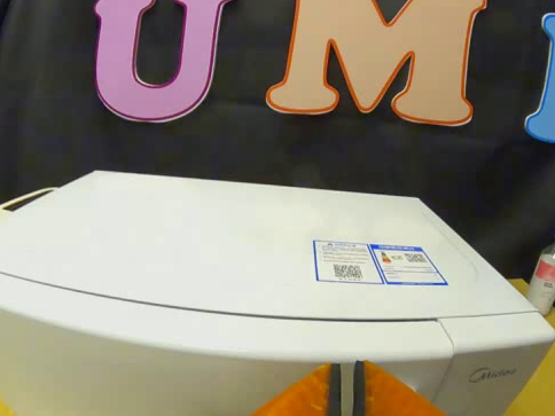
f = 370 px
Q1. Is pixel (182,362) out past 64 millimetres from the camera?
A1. Yes

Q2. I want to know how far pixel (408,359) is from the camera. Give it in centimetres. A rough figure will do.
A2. Roughly 14 centimetres

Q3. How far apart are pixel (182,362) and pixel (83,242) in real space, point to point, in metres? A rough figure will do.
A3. Roughly 0.13 metres

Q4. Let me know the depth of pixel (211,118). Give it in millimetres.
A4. Roughly 619 millimetres

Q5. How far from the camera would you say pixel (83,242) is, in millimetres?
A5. Roughly 222 millimetres

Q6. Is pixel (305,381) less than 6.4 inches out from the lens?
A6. Yes

